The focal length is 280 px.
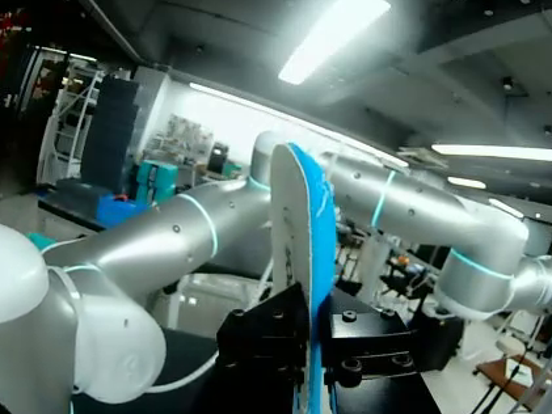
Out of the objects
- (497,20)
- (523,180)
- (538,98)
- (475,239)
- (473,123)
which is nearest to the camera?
(475,239)

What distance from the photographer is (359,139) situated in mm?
6121

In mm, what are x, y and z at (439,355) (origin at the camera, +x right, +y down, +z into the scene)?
(1337, 1317, 1813)

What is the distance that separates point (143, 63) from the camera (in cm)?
530.6

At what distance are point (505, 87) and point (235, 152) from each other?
18.934 ft

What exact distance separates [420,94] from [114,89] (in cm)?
430.1

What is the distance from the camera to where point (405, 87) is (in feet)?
12.361

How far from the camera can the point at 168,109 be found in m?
6.238

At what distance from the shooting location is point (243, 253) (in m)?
1.583

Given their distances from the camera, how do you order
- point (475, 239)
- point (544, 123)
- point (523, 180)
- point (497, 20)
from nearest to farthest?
point (475, 239) < point (497, 20) < point (544, 123) < point (523, 180)

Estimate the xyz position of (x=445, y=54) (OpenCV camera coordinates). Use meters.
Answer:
(1.724, -1.608, 2.170)

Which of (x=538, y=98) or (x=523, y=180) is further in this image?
(x=523, y=180)

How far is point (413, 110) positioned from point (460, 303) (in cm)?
523.6

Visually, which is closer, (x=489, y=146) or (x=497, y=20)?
(x=497, y=20)

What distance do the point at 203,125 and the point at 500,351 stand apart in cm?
724.0

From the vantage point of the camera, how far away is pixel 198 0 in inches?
130.11

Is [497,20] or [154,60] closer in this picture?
[497,20]

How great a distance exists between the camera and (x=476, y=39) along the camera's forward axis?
164.5 centimetres

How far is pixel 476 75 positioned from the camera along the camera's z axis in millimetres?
2663

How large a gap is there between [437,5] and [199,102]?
5.665 meters

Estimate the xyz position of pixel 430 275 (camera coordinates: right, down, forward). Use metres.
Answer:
(1.317, 0.623, 2.080)

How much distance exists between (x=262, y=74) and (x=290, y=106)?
39.80 inches

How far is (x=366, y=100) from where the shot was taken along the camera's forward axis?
5.134 metres
